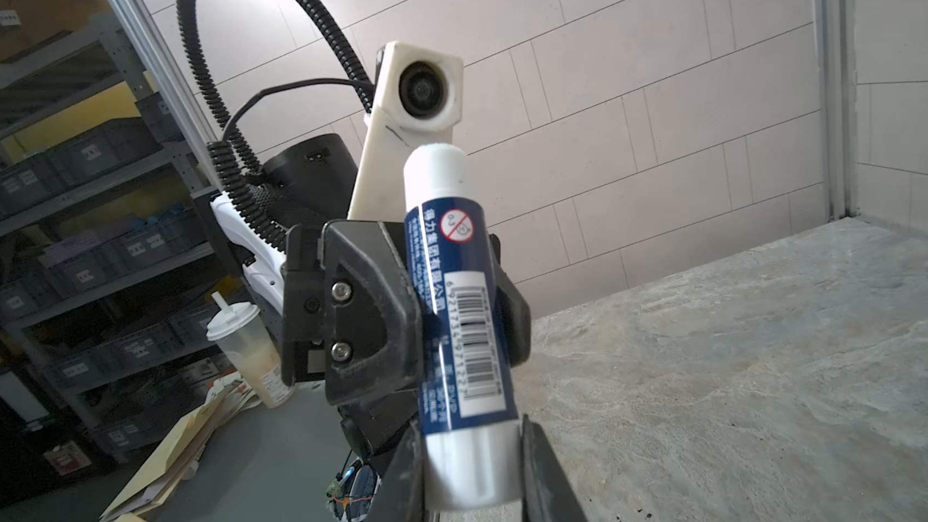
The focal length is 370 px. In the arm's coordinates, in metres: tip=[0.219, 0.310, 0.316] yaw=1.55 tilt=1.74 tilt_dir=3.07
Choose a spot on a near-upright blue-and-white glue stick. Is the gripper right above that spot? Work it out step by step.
Near-upright blue-and-white glue stick: pixel (468, 413)
Where the gripper would land: (472, 447)
Offset right in the image ≈ 0.004 m
Offset up in the image ≈ -0.005 m, after correcting for the viewing angle (in raw pixels, the point is above the landing spot)
Image right, in the arm's axes = (cos(yaw), sin(yaw)) = (cos(1.55), sin(1.55)) = (0.021, 1.000)
Image up, in the arm's axes = (-sin(yaw), cos(yaw)) = (-1.000, 0.021)
Move = offset right × image right + offset up × image up = 0.004 × (0.021, 1.000) + (-0.005) × (-1.000, 0.021) = (0.005, 0.004) m
Goal = tip + move = (0.219, 0.310) + (0.005, 0.004) = (0.224, 0.314) m
Length of the move = √(0.005² + 0.004²) = 0.006 m
Lined up (within 0.02 m)? 0.006 < 0.02, so yes
